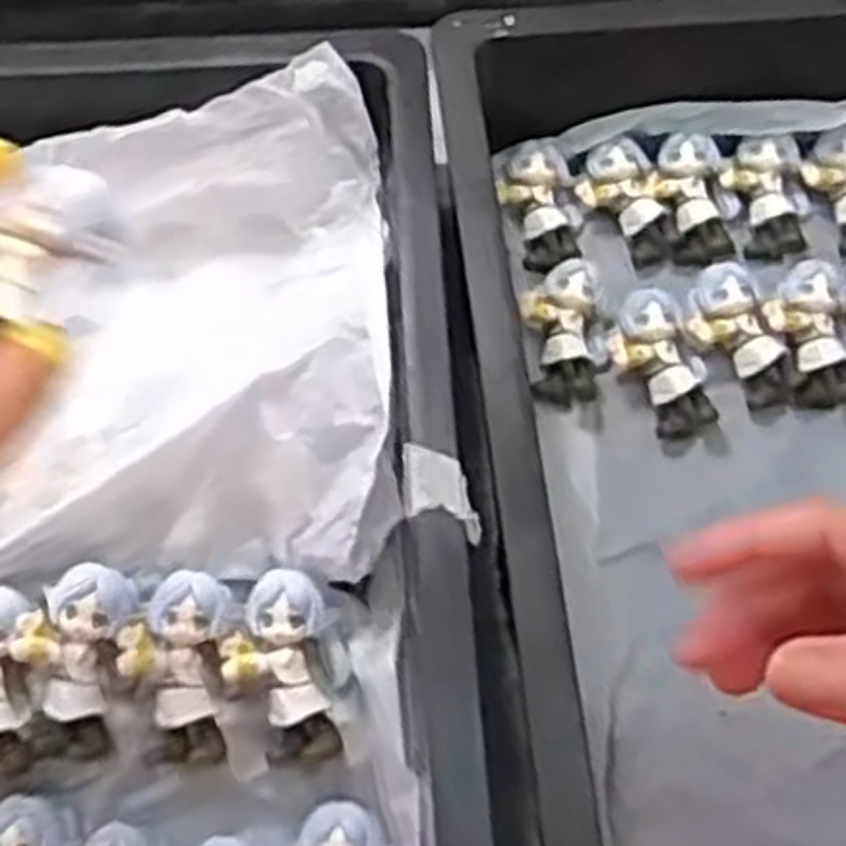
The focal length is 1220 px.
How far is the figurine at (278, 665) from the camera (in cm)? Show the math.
Opposite edges: (267, 571), (323, 761)
Physical size ≈ 7.0 cm
Apparent size = √((323 − 267)² + (761 − 571)²) = 198 px
Depth = focal length × physical size / apparent size = 1220 × 7.0 / 198 = 43.1 cm
